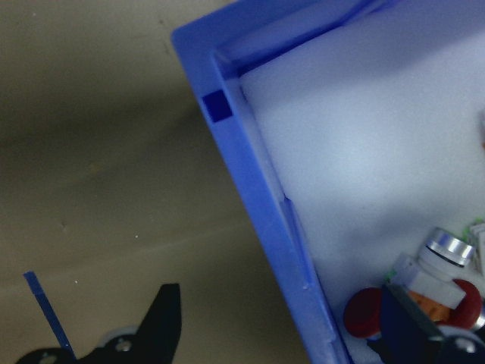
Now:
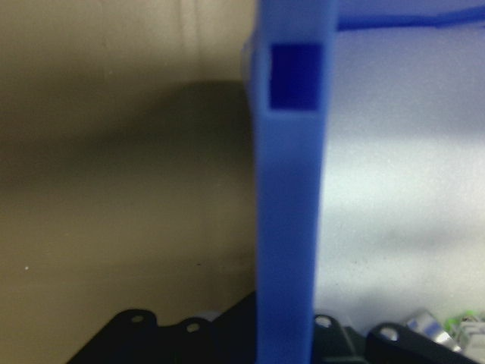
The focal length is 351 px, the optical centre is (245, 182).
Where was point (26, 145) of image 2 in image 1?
[116, 126]
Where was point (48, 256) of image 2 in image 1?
[153, 221]
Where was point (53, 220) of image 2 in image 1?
[150, 188]
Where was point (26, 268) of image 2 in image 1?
[136, 235]
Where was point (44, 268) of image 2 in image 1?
[151, 232]
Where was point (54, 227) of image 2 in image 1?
[152, 195]
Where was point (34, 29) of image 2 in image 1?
[102, 22]
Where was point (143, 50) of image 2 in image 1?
[197, 15]
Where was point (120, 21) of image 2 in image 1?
out of view
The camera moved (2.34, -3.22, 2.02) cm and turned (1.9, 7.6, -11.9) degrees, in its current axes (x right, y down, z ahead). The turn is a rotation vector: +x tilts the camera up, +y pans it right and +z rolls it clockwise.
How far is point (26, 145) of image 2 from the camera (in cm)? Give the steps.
Same point in image 1: (116, 126)
Lens distortion: small
With the camera's turn undone = (116, 126) rotated by (-1.9, -7.6, 11.9) degrees = (76, 103)
Disparity in x = 76 - 26 = 50 px
Pixels from centre = 76 - 245 = -169 px
Depth = (focal length · move right - pixels from centre · move ahead) / disparity = (351 · 2.34 - (-169) · 2.02) / 50 = (821.34 - (-341.38)) / 50 = 1162.72 / 50 = 23.3 cm
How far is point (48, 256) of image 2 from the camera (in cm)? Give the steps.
Same point in image 1: (153, 221)
Lens distortion: small
With the camera's turn undone = (153, 221) rotated by (-1.9, -7.6, 11.9) degrees = (93, 209)
Disparity in y = 209 - 256 = -47 px
Pixels from centre = 209 - 182 = 27 px
Depth = (focal length · move down - pixels from centre · move ahead) / disparity = (351 · (-3.22) - 27 · 2.02) / (-47) = (-1130.22 - 54.54) / (-47) = -1184.76 / (-47) = 25.2 cm
